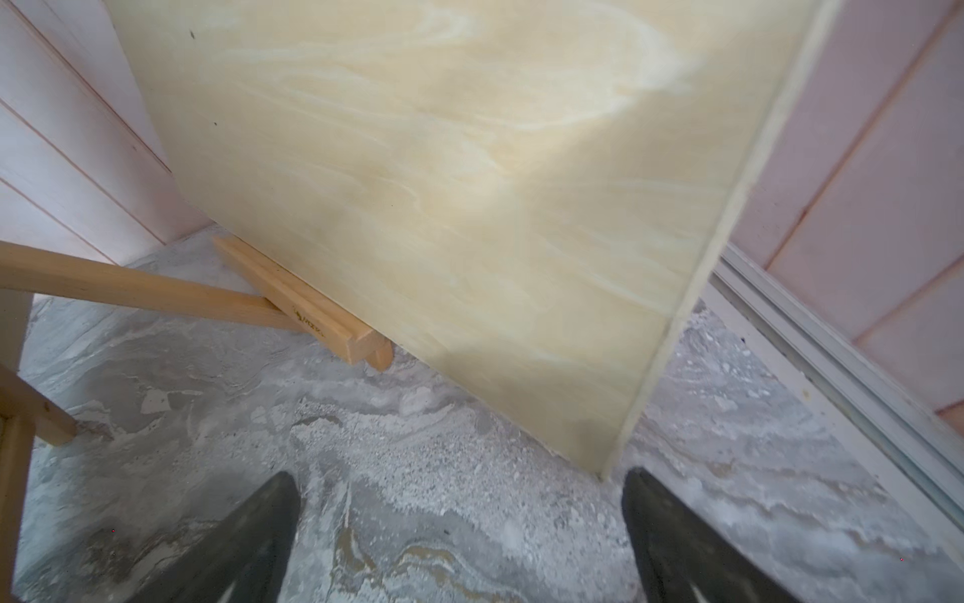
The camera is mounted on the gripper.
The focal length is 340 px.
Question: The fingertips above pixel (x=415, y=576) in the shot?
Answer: yes

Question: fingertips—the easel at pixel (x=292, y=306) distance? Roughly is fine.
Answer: 184 millimeters

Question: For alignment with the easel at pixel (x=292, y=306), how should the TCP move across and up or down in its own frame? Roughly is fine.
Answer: 117 millimeters left, 20 millimeters down

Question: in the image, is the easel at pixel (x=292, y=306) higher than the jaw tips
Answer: yes

